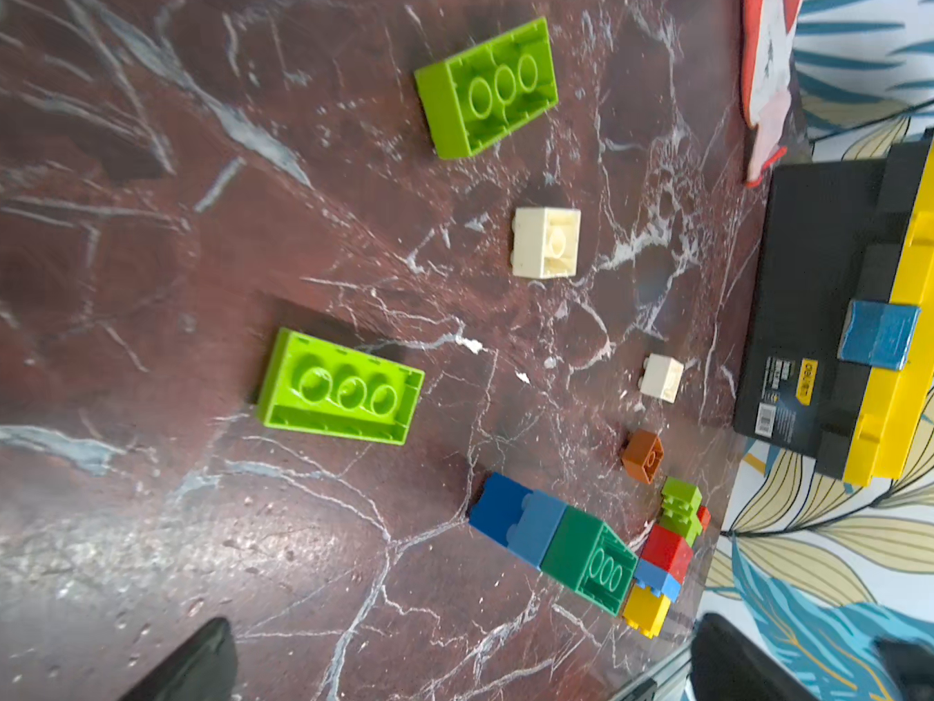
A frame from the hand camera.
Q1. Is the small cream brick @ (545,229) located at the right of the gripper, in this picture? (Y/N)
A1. Y

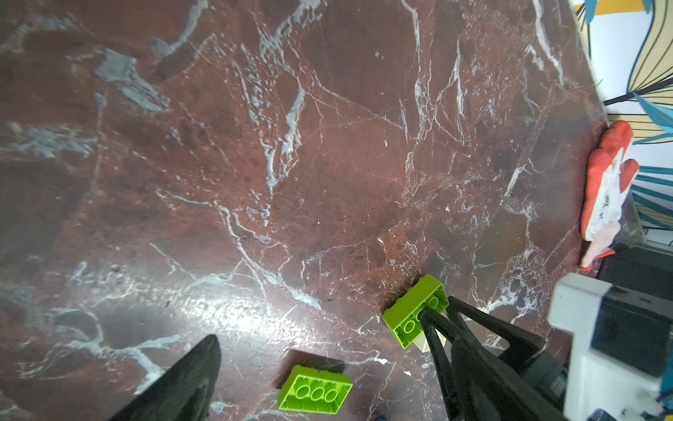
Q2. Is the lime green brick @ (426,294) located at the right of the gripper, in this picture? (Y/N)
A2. Y

